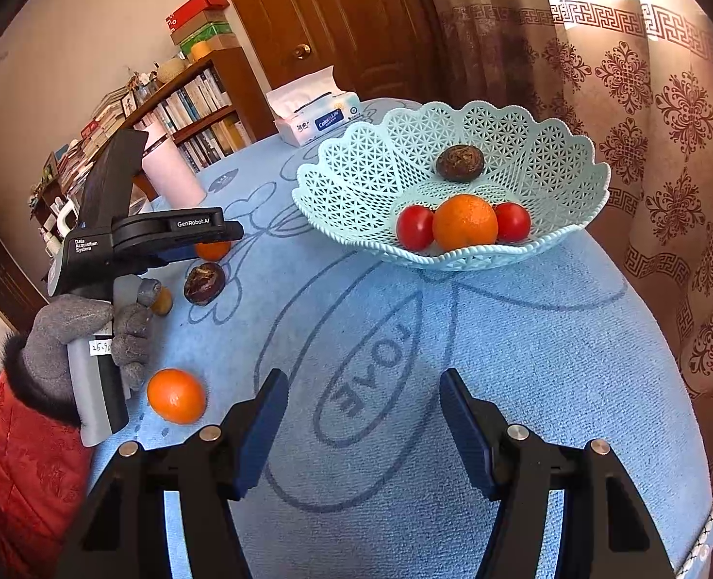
Query: what's the gap in depth from the small brown fruit located at (163, 302) to point (156, 170)
Measure in centimetres.
Result: 10.8 centimetres
Query: Find the depth of the pale green lattice basket located at (365, 127). Measure in centimetres.
Result: 24.3 centimetres
Query: What is the Euclidean distance between point (329, 216) and the dark fruit located at (460, 162)? Measure in centimetres.
Result: 11.7 centimetres
Query: If I'm looking through this camera, how far away is the dark fruit located at (460, 162)? Measure in centimetres.
Result: 21.5 centimetres
